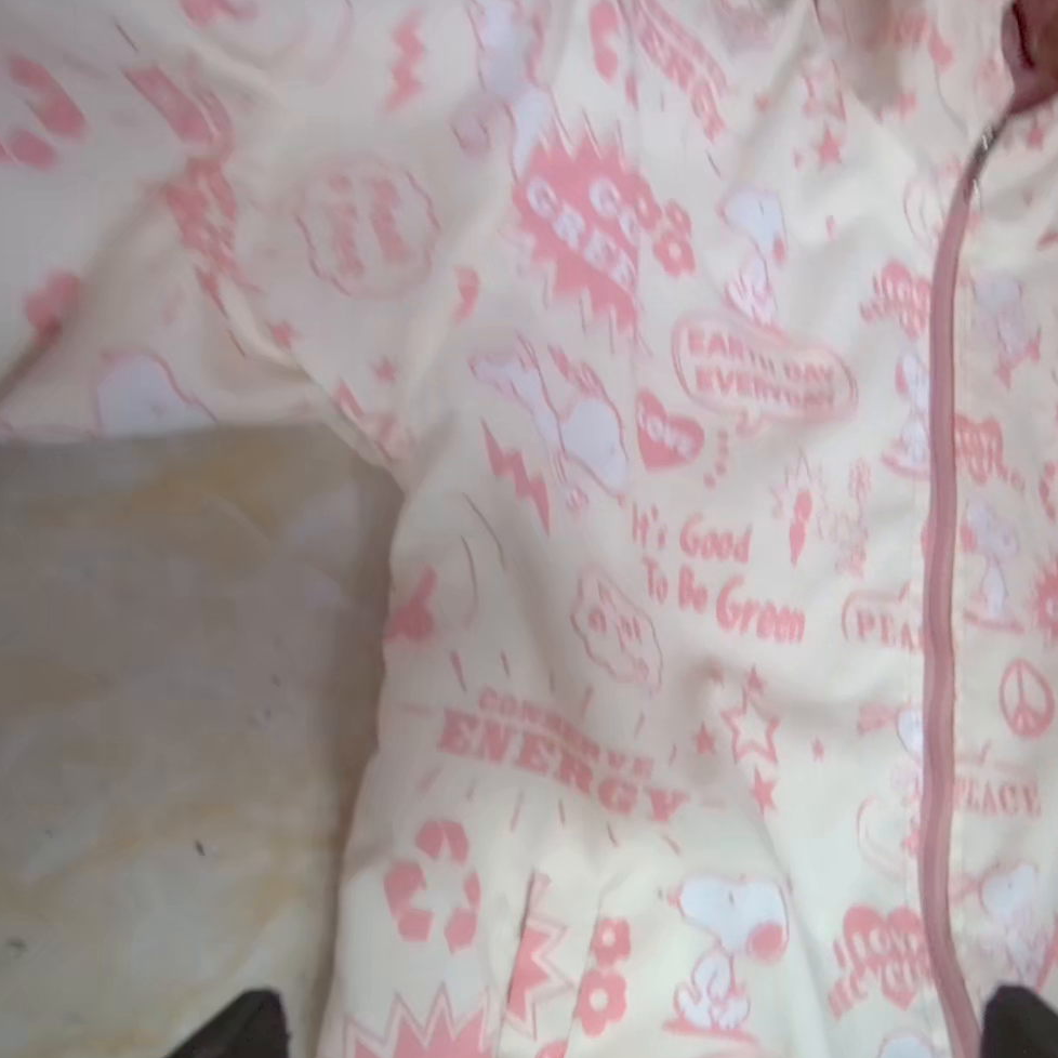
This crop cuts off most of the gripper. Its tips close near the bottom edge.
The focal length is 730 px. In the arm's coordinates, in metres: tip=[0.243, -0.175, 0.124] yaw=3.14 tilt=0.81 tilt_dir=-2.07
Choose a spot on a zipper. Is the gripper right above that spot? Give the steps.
Zipper: pixel (937, 741)
Spot straight below the gripper: (447, 910)
Gap right in the picture ~ 0.182 m
Gap up in the picture ~ 0.044 m
Picture right, in the arm's axes = (cos(yaw), sin(yaw)) = (cos(3.14), sin(3.14)) = (-1.000, 0.002)
Picture up, in the arm's axes = (-sin(yaw), cos(yaw)) = (-0.002, -1.000)
Move = gap right * picture right + gap up * picture up = 0.182 * (-1.000, 0.002) + 0.044 * (-0.002, -1.000) = (-0.182, -0.044) m
New position = tip + move = (0.243, -0.175) + (-0.182, -0.044) = (0.061, -0.219) m
Length of the move = sqrt((-0.182)**2 + (-0.044)**2) = 0.187 m
Lined up (within 0.02 m)? 0.187 >= 0.02, so no
